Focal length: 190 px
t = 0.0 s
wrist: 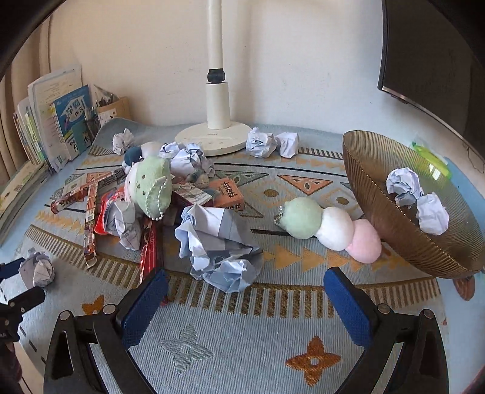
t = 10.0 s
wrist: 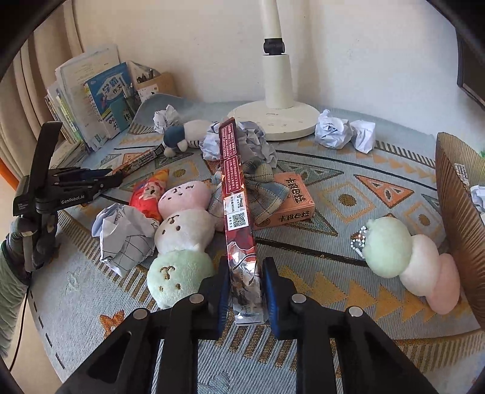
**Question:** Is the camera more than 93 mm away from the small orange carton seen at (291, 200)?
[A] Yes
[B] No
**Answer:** A

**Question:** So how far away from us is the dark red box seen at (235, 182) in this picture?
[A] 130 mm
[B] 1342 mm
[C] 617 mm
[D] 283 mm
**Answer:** A

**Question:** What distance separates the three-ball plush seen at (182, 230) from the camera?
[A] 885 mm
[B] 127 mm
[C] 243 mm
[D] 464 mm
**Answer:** B

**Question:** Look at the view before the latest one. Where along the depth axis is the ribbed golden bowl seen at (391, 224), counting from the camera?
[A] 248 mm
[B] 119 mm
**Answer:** B

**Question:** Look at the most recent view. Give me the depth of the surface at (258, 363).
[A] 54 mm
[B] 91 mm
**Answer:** B

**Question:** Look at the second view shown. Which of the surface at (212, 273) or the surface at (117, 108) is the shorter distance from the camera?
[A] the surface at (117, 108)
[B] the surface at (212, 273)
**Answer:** B

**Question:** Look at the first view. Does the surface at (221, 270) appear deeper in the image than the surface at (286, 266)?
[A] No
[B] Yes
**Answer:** A

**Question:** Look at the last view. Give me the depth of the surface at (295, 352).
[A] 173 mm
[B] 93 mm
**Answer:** B

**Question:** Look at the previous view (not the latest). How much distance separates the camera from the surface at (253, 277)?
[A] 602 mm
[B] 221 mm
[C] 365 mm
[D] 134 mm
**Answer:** D

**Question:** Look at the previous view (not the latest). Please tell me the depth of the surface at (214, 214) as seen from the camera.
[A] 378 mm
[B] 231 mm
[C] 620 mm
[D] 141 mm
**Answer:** D

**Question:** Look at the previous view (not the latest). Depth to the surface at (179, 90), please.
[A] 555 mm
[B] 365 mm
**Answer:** B

